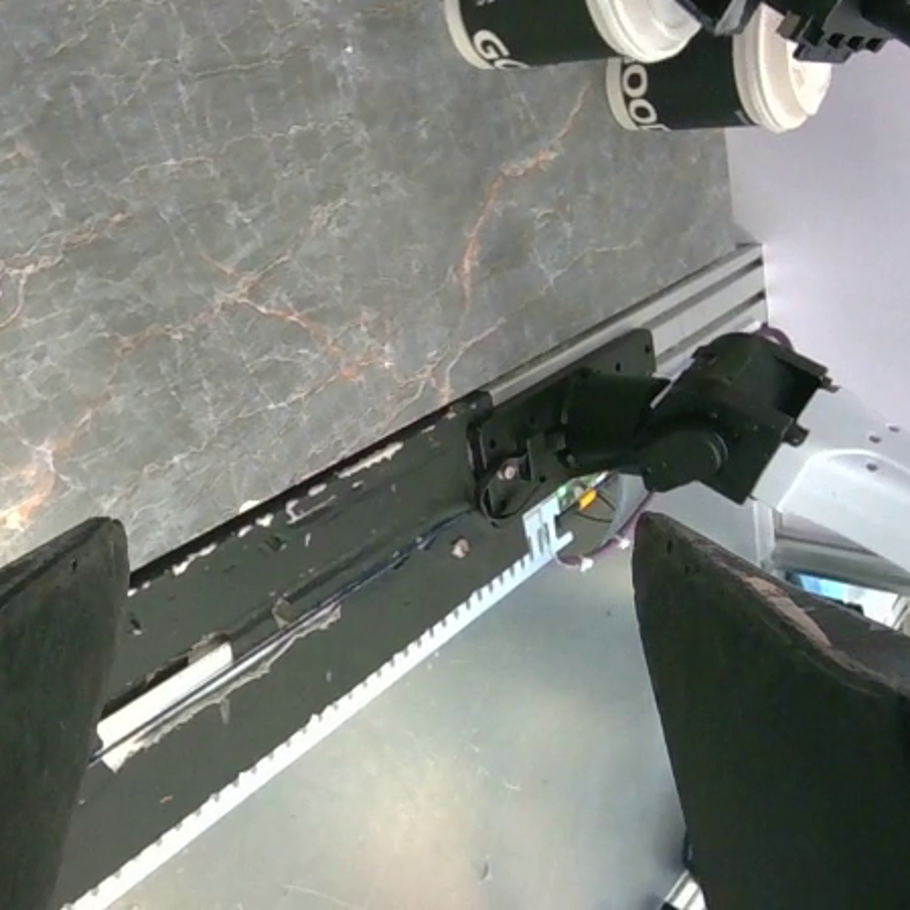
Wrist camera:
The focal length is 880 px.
Need the left-right offset of the cup located at (x=554, y=3) wrt the fingertips. Use a full sentence.
The lateral move that lines the hand up with the cup located at (x=554, y=3) is 85 mm right.
Looking at this photo, what's the depth of the cup located at (x=554, y=3)? Use a full sentence.
In camera coordinates, the cup located at (x=554, y=3) has a depth of 417 mm.
